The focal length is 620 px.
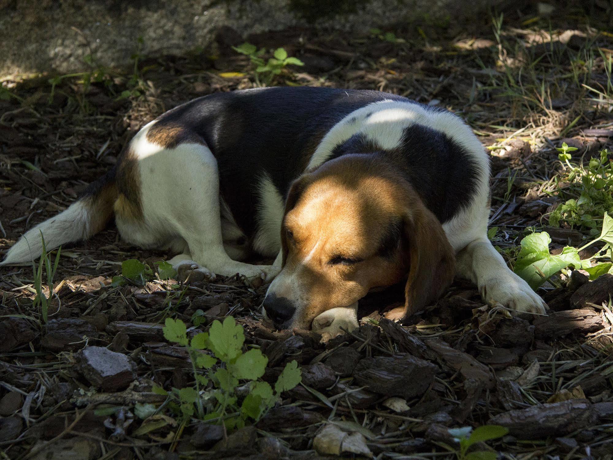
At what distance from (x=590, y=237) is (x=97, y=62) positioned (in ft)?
14.6

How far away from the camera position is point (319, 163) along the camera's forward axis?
350 centimetres

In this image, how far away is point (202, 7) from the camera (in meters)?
5.89

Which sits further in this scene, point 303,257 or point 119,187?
point 119,187

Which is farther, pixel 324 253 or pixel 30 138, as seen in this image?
pixel 30 138

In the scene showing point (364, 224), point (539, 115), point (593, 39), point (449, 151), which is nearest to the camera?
point (364, 224)

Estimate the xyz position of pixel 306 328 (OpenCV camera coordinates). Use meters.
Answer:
(0.00, 0.46, 2.85)

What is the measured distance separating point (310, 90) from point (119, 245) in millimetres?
1729

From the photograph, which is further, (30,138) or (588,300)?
(30,138)

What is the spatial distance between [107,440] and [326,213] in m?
1.30

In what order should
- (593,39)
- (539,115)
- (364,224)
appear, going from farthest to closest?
(593,39), (539,115), (364,224)

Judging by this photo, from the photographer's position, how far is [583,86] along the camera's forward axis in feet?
17.6

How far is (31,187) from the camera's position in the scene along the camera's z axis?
4.73 meters

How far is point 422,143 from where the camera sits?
329 centimetres

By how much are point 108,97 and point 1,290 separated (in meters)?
2.64

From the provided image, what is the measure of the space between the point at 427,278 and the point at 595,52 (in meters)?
4.38

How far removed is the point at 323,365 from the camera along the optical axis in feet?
8.27

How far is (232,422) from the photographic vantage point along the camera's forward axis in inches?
85.6

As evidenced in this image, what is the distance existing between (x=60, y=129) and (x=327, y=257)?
3.39 metres

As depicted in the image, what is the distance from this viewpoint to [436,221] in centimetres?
294

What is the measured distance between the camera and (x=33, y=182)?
4738 mm

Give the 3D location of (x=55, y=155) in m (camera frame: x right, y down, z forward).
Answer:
(-2.03, -0.60, 4.98)

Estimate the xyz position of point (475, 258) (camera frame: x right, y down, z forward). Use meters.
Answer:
(0.92, 0.15, 3.34)
